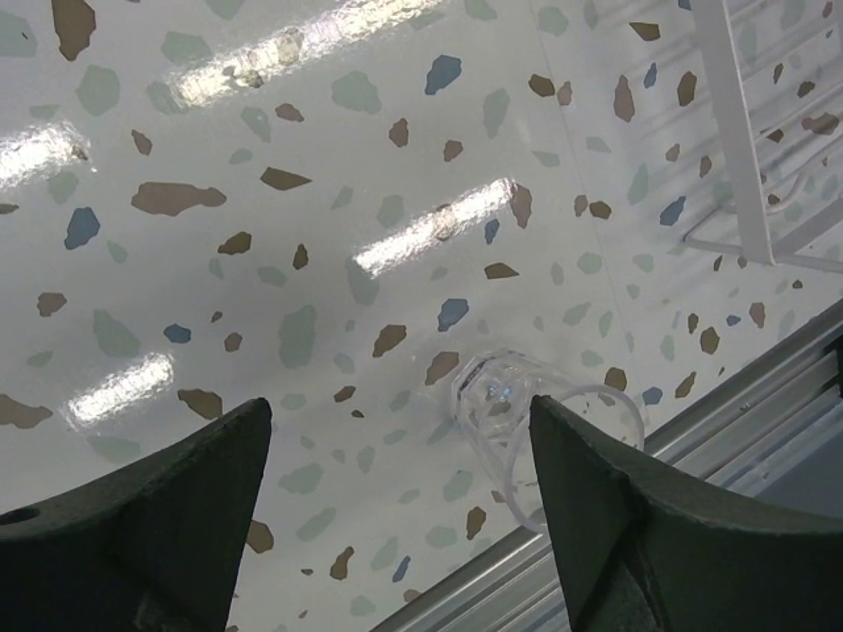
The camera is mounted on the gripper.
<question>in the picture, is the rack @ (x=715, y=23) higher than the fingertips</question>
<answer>yes</answer>
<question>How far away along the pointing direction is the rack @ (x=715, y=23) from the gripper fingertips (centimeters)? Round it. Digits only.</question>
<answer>13</answer>
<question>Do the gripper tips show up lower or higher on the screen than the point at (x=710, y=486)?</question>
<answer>higher</answer>
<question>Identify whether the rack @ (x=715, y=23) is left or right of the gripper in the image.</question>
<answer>right</answer>
